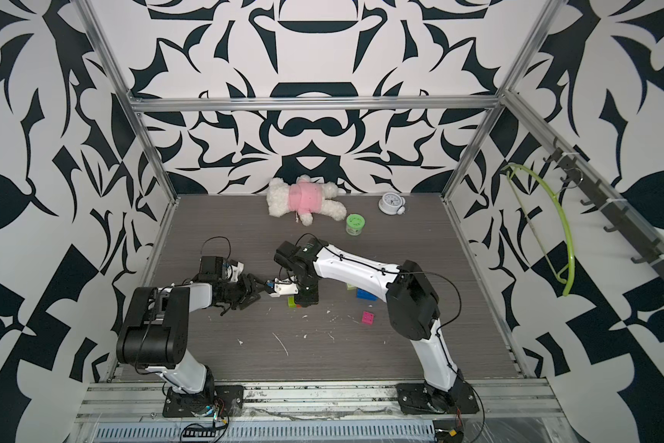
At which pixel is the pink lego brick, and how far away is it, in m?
(367, 317), 0.879 m
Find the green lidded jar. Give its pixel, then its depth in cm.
(354, 222), 107.9 cm
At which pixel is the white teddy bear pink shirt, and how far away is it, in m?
(304, 197), 1.098 m
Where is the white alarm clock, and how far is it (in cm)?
(391, 203), 116.0 cm
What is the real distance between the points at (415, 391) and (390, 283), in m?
0.424
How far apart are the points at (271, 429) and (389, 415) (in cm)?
29.7
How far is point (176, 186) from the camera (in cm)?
123.7
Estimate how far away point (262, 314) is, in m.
0.934
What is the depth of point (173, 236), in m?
1.141
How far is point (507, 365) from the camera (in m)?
0.821
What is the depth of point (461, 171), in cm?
116.0
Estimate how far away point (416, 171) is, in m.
1.190
